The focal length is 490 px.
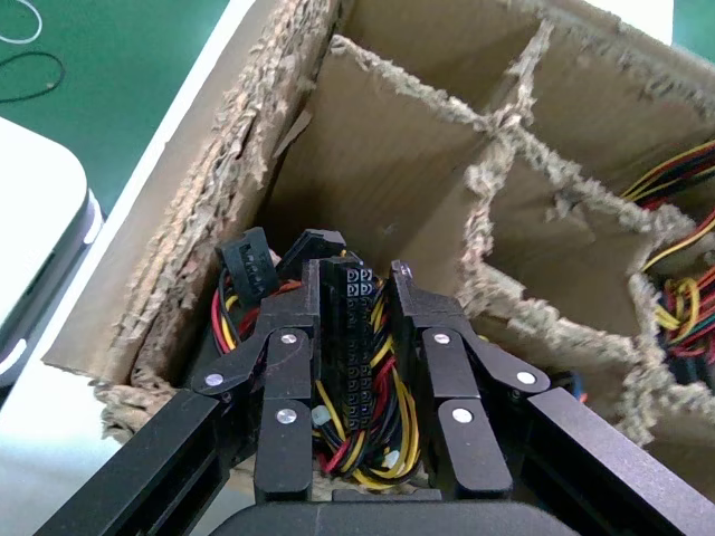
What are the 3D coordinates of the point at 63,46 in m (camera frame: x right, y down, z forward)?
(-0.804, -0.606, 1.272)

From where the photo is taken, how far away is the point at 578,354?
8.65 inches

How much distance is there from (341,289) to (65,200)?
2.944ft

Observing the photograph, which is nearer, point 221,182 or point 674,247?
point 221,182

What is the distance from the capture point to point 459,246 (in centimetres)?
21.3

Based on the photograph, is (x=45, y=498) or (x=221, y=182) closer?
(x=221, y=182)

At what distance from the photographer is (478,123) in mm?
230

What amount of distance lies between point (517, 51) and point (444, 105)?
0.078 m

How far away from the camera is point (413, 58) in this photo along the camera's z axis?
0.292 meters

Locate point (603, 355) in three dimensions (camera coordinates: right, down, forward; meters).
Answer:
(0.107, 0.038, 0.219)

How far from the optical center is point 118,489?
0.227 feet

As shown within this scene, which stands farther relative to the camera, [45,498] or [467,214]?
[45,498]

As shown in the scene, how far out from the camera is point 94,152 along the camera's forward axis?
1.219 m

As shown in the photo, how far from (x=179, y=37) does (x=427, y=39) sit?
1.353 m

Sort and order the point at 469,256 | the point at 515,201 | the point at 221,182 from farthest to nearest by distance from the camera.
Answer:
1. the point at 515,201
2. the point at 469,256
3. the point at 221,182

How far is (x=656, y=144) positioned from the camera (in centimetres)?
30.5

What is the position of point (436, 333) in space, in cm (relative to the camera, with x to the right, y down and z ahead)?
(1.8, 1.5, 11.3)

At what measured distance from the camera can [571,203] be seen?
25.4cm

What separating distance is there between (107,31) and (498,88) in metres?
1.440

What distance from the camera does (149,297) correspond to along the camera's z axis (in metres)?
0.135

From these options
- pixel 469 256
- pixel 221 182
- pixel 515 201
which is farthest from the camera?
pixel 515 201

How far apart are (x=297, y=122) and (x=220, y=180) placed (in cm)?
11.7

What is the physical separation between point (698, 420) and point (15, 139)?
1055 millimetres
